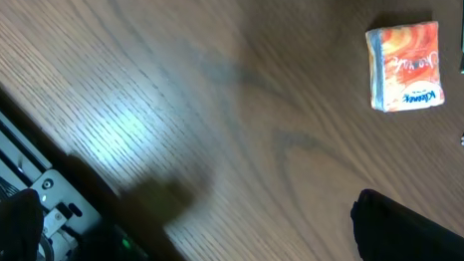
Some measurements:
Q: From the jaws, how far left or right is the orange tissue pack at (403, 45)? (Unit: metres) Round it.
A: 0.18 metres to the right
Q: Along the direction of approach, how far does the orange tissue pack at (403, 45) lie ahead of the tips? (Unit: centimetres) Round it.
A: 19 centimetres
